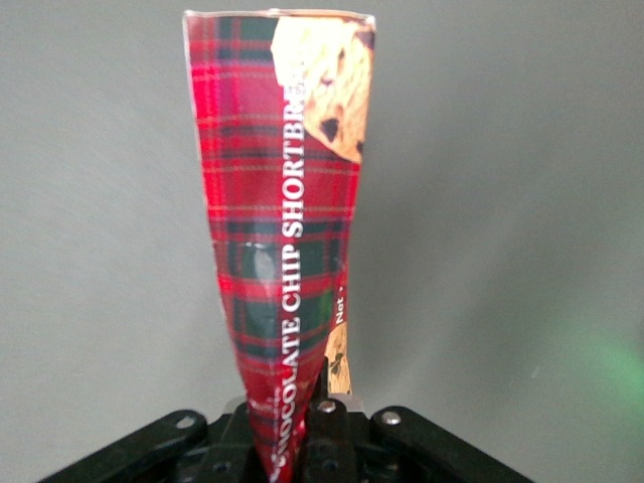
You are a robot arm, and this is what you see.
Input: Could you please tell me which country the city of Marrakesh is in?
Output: Marrakesh is in Morocco.
Input: How far into the scene is the box at <286, 253>, counting from the camera in m?
Output: 0.081 metres
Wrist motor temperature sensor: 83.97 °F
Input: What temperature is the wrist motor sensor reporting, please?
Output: The wrist motor sensor is reporting 83.97 °F.
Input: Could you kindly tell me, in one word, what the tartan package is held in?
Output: Gripper
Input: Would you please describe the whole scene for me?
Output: A red tartan package of chocolate chip shortbread, with cookies pictured on it, is held upright between the black jaws of a gripper. The background is a plain grey surface, with a faint green glow at the right side.
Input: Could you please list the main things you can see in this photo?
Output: Shortbread package, black gripper, grey surface
